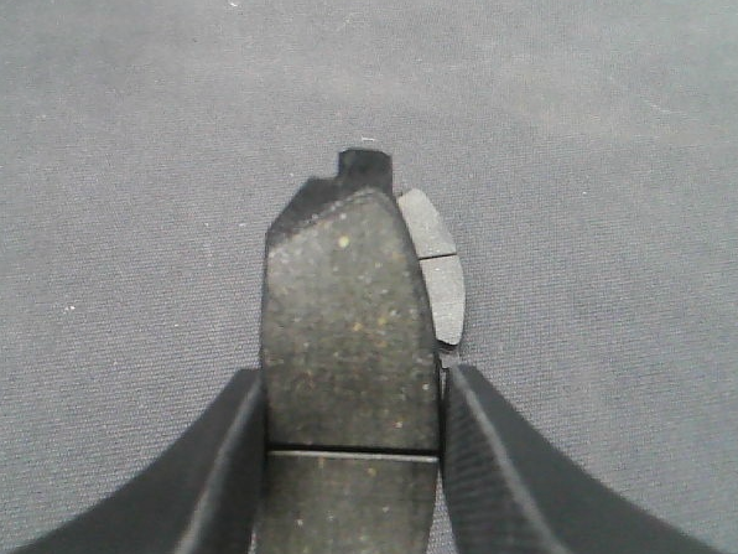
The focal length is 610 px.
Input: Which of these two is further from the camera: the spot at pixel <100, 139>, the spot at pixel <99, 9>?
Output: It would be the spot at pixel <99, 9>.
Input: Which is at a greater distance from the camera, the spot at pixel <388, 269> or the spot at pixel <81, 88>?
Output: The spot at pixel <81, 88> is more distant.
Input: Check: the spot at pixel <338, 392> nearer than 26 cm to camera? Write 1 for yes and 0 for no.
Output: 1
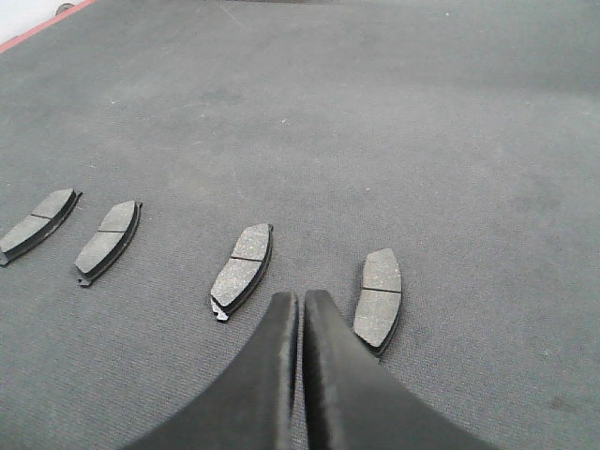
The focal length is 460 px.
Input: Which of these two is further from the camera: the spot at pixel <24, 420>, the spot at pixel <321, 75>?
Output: It would be the spot at pixel <321, 75>.
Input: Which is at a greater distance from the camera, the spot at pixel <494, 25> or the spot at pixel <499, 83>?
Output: The spot at pixel <494, 25> is more distant.
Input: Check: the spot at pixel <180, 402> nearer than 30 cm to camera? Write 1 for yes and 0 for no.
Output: 0
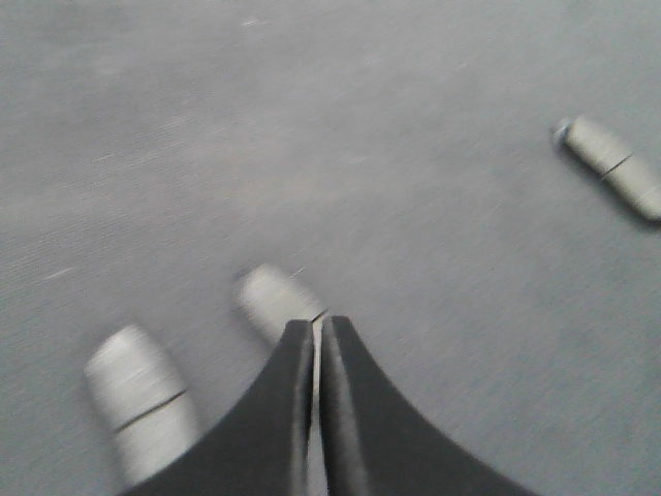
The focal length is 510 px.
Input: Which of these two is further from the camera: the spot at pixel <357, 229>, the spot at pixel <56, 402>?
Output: It would be the spot at pixel <357, 229>.
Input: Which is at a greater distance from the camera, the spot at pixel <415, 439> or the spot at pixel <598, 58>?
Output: The spot at pixel <598, 58> is more distant.
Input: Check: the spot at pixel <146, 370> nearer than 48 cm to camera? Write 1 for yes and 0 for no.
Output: 1
